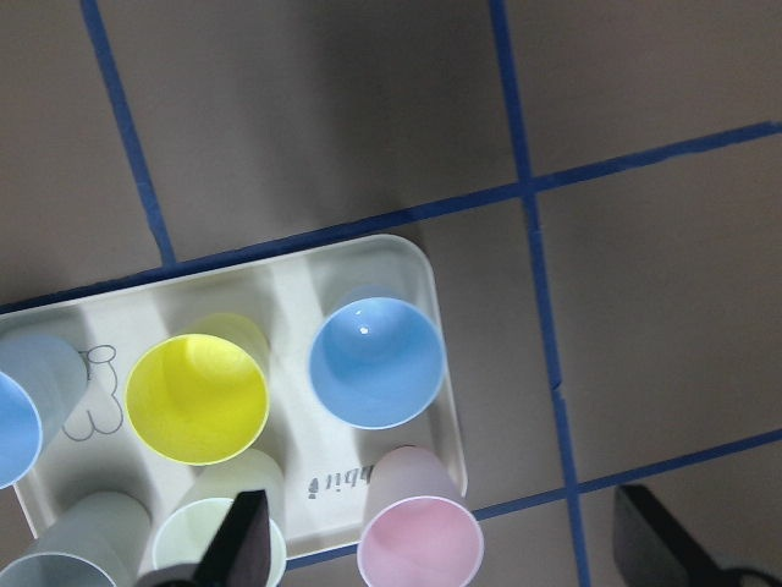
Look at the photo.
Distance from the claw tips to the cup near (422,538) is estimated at 22 cm.
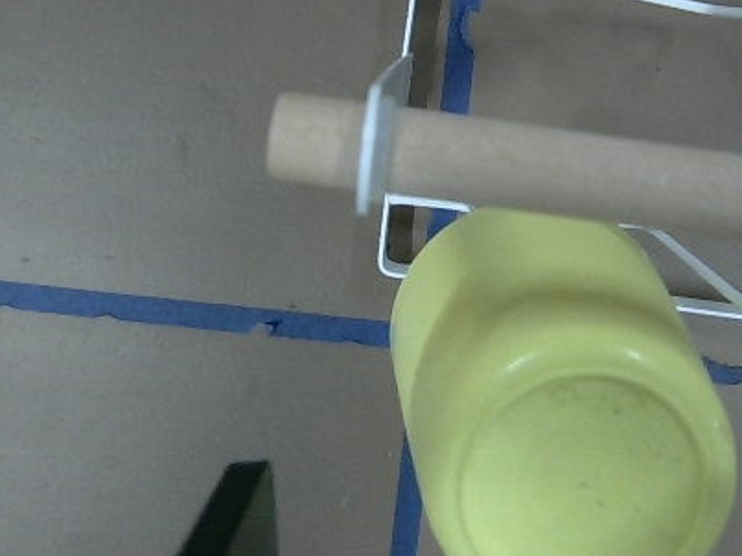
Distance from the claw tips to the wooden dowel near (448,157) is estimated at 7 cm.
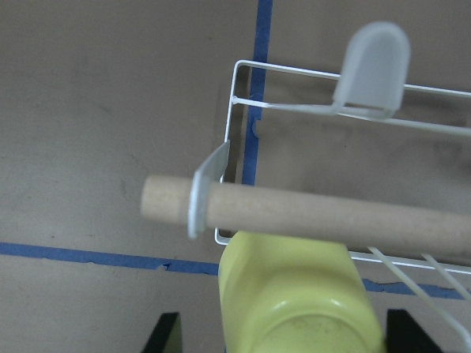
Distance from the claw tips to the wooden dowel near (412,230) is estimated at 8 cm.
